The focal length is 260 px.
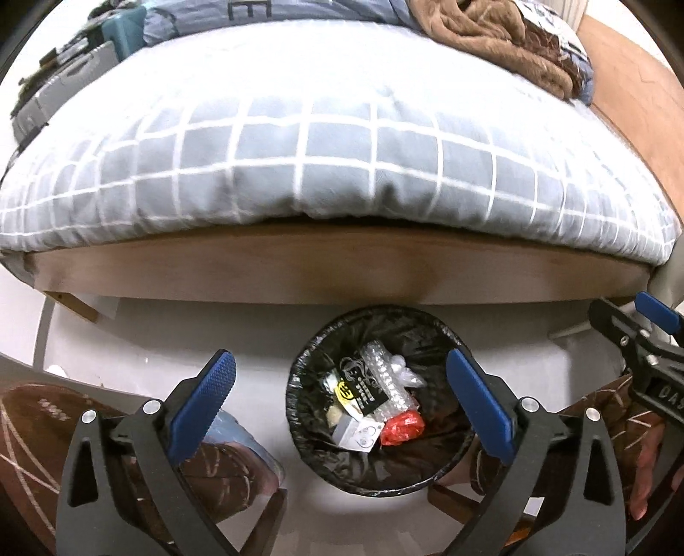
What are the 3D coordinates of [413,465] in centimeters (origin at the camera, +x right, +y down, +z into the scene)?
(11.4, 28.5, 32.2)

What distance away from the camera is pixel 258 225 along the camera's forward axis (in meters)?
0.231

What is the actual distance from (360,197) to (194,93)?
7.21 inches

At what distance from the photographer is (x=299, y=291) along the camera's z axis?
13.20 inches

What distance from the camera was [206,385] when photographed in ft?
0.271

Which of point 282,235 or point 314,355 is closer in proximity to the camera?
point 282,235

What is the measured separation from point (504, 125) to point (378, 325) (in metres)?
0.326

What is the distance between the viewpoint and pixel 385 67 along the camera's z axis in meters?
0.207

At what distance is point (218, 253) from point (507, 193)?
275 millimetres

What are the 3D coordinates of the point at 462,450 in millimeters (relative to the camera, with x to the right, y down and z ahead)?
(175, 242, 289)

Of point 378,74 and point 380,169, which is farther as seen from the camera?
point 378,74

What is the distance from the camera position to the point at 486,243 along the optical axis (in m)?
0.245

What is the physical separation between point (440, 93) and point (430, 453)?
470 mm

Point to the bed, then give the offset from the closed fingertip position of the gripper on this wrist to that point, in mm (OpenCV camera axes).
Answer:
[342,141], offset (2, -128, 28)

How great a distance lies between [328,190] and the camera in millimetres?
163

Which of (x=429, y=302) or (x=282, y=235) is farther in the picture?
(x=429, y=302)

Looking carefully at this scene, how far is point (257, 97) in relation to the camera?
16.3 centimetres

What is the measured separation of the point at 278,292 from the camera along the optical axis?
34.1 cm
